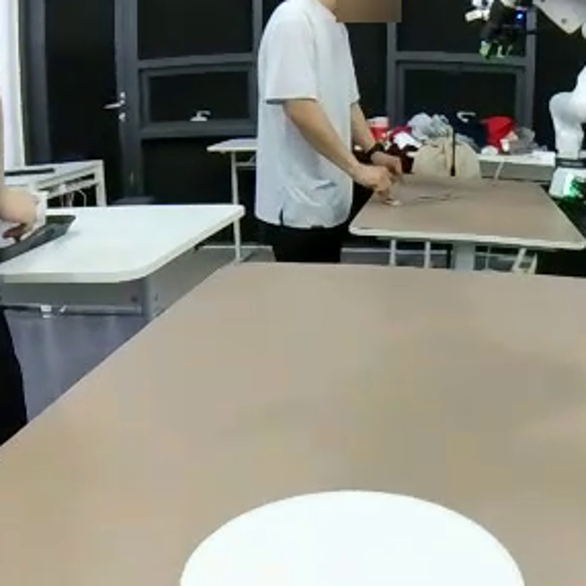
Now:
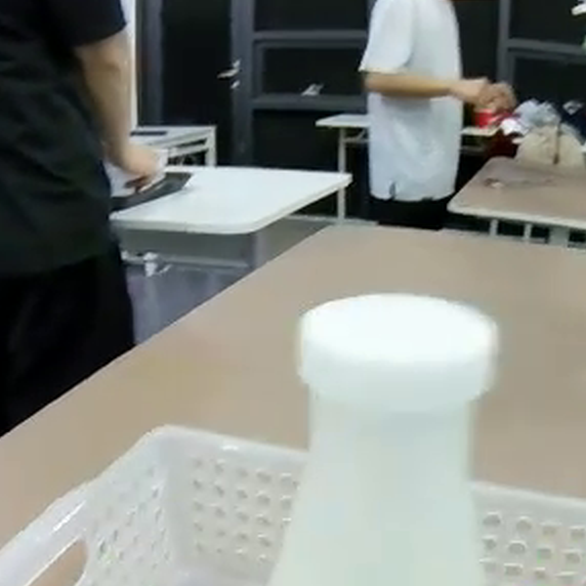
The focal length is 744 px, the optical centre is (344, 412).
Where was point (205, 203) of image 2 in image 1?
[91, 249]
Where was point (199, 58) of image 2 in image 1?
[84, 91]
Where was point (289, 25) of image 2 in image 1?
[175, 52]
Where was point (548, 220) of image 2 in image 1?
[451, 236]
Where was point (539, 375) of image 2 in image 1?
[482, 436]
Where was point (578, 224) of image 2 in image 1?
[484, 238]
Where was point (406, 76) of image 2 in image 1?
[297, 96]
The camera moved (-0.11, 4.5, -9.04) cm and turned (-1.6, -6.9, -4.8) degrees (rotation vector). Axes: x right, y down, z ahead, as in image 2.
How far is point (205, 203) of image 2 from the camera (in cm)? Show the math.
Same point in image 1: (91, 249)
Lens distortion: too large to triangulate
Depth by eye: about 127.7 cm
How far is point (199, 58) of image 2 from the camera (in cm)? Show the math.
Same point in image 1: (84, 91)
Lens distortion: too large to triangulate
Depth by eye: about 483.6 cm
